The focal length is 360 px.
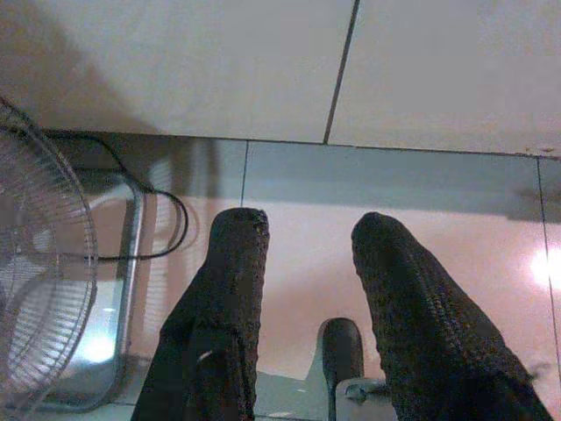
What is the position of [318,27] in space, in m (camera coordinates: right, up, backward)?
(0.035, 0.182, -0.346)

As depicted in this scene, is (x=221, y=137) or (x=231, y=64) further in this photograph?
(x=221, y=137)

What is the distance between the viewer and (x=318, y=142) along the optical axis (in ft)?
2.004

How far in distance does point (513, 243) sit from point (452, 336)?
2.279ft

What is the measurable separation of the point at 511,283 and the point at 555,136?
26.0 cm

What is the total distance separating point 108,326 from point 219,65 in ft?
1.594

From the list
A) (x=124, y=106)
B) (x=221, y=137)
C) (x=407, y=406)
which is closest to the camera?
(x=407, y=406)

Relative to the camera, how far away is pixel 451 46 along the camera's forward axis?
0.353 metres

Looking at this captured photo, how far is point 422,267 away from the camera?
0.073m

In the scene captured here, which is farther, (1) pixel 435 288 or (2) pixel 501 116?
(2) pixel 501 116

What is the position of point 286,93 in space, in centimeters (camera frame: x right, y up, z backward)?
(0.4, 15.5, -46.2)

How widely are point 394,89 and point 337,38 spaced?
11.4 cm

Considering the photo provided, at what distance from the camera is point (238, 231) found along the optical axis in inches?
3.41

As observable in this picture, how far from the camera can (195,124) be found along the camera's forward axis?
1.882ft

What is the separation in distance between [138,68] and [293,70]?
0.628 ft

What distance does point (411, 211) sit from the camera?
649 mm

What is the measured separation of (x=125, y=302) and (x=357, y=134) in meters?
0.493

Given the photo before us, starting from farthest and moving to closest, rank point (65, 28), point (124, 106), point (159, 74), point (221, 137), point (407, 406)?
point (221, 137) > point (124, 106) > point (159, 74) > point (65, 28) > point (407, 406)

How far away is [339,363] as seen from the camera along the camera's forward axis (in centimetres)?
57.2

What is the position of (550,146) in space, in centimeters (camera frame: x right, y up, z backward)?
(42.8, 10.3, -55.7)

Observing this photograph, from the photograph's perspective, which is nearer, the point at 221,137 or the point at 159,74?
the point at 159,74

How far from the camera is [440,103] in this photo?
1.485 ft

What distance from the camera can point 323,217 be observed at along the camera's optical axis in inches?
25.60
